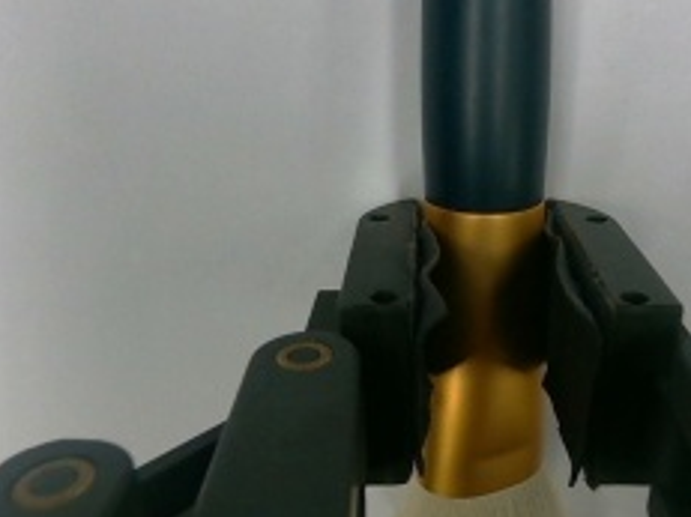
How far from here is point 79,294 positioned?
116mm

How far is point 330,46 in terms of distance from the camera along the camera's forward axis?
0.10 meters

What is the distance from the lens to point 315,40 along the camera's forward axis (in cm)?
9.5

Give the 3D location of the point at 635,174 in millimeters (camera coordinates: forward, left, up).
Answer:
(94, -44, 13)

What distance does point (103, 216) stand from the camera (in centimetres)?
11.0

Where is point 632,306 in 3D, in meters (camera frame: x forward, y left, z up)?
(0.070, -0.032, -0.005)

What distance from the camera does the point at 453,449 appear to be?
0.10 metres

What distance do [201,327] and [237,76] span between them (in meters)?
0.04

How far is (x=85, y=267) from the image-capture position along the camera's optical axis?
0.374 feet

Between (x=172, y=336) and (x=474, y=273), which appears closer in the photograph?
(x=474, y=273)

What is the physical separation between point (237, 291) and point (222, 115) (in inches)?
1.13

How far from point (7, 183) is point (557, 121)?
0.09m

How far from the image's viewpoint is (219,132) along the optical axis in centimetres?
10.2

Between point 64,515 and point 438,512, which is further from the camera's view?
point 438,512

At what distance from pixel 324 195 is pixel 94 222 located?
3.8cm

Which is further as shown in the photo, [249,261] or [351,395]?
[249,261]

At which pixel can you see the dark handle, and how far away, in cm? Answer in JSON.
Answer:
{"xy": [486, 61], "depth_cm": 7.8}

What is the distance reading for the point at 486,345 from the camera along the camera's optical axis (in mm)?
90
